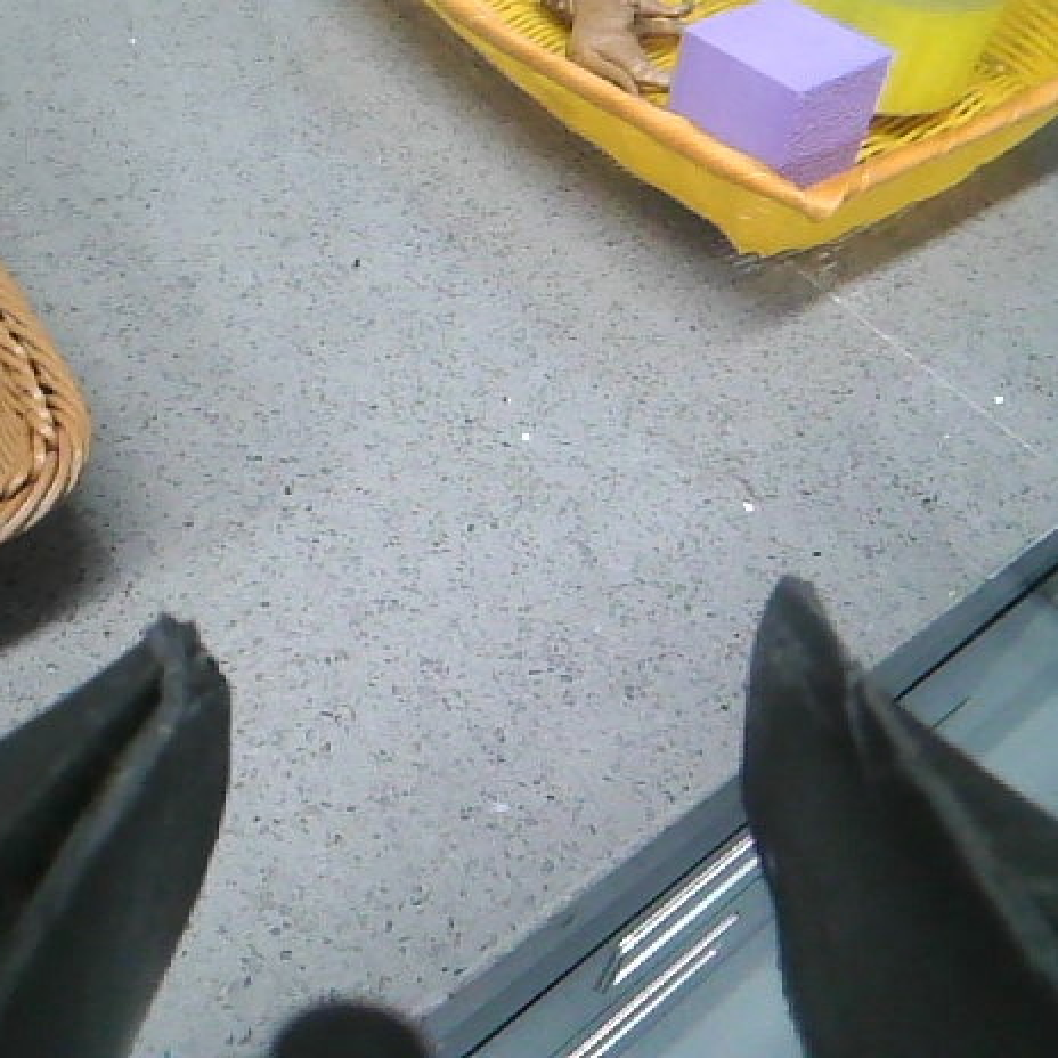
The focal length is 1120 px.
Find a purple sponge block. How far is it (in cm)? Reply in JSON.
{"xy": [783, 83], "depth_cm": 41.3}
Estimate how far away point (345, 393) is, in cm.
40.0
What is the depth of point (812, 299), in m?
0.453
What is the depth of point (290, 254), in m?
0.447
